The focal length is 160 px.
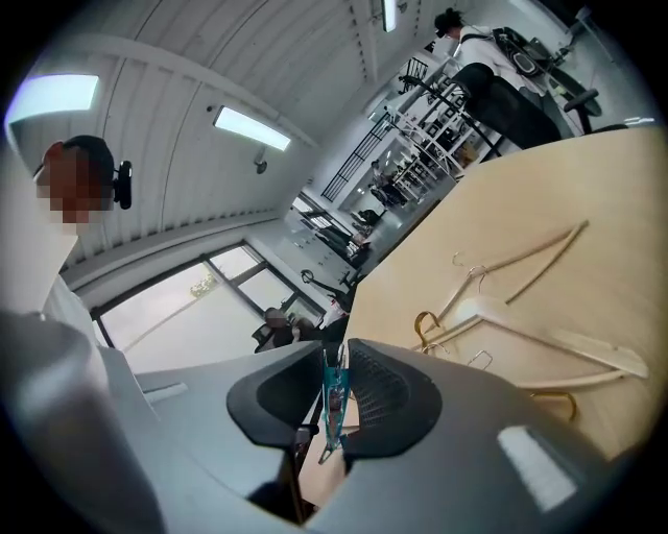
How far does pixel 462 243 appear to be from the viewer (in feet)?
1.252

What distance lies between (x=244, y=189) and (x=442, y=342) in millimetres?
3052

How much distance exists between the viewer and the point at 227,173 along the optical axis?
1.754 metres

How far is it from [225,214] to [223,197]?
1.237 feet

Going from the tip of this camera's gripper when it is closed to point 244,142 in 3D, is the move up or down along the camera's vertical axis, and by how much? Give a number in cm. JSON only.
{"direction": "up", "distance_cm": 168.6}

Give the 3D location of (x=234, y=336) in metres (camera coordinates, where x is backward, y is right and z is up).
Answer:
(-1.765, -1.339, -0.942)

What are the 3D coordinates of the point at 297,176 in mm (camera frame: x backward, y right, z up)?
(-3363, -885, 2088)

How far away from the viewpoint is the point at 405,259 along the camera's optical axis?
0.682 meters

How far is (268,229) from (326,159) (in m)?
2.590

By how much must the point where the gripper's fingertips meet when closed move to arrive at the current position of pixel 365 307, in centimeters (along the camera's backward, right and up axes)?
(-57.6, 14.2, -13.5)

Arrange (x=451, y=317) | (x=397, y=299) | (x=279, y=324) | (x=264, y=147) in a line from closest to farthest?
1. (x=451, y=317)
2. (x=397, y=299)
3. (x=279, y=324)
4. (x=264, y=147)

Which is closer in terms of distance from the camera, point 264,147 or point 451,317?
point 451,317

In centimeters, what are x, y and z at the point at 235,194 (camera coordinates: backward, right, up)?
(-220.5, -165.0, 116.8)

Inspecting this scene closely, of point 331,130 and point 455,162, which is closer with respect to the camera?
point 455,162

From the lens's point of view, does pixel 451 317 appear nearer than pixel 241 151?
Yes

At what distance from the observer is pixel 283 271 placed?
2911mm

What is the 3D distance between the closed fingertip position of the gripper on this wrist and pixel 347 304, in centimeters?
177.6

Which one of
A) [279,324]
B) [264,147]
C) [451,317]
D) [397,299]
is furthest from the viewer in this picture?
[264,147]

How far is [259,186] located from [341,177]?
2.401 metres

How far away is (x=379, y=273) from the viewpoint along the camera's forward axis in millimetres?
838

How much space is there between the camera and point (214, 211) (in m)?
2.041

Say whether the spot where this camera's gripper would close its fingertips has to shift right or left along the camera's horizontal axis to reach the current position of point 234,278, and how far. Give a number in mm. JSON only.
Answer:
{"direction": "left", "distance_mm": 1597}

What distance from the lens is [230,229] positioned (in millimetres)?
2424

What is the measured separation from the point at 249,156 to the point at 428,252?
2596mm

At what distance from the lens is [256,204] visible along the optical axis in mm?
2897

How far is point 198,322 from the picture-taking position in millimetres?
1553

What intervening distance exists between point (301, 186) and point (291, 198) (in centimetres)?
37.9
